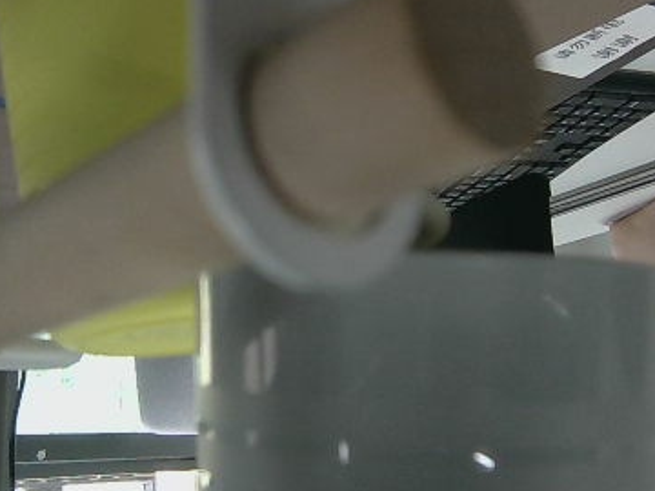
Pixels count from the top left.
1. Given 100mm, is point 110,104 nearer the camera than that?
No
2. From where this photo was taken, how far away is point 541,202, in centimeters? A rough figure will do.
48cm
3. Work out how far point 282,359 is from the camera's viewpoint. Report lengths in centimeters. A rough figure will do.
10cm
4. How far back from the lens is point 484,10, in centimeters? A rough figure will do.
5cm
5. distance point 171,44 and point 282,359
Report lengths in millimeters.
79mm
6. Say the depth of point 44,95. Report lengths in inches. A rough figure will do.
7in
